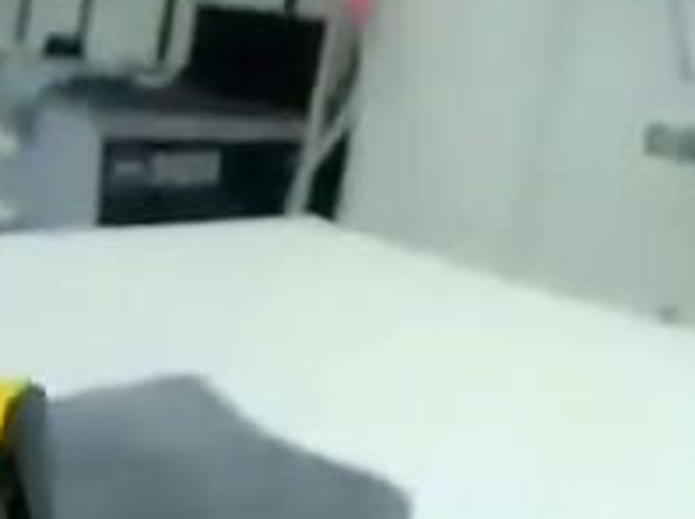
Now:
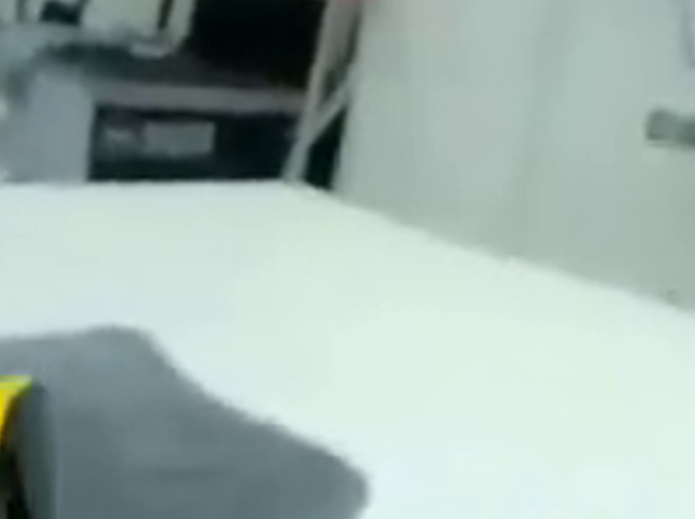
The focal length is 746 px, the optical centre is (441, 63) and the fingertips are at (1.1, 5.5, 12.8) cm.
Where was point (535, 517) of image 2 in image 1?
out of view
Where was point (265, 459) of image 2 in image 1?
[320, 486]
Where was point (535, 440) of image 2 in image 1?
[549, 447]
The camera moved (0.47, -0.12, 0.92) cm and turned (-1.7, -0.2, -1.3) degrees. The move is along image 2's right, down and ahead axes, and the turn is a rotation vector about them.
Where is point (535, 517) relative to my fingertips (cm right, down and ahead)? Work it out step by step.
In image 1: out of view, so can't triangulate
Depth by eye: about 28.5 cm
Right of the camera: about 4.2 cm
Down from the camera: about 20.2 cm
Offset = (right, down, depth) - fingertips = (4.2, 20.2, 28.5) - (1.1, 5.5, 12.8) = (3.1, 14.7, 15.7) cm
Between the fingers? no
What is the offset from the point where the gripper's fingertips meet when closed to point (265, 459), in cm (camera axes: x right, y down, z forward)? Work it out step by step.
In image 1: (320, 486)
Lens distortion: too large to triangulate
Depth by eye: about 28.5 cm
Right of the camera: about -7.6 cm
Down from the camera: about 17.3 cm
Offset = (right, down, depth) - fingertips = (-7.6, 17.3, 28.5) - (1.1, 5.5, 12.8) = (-8.7, 11.8, 15.7) cm
Between the fingers? no
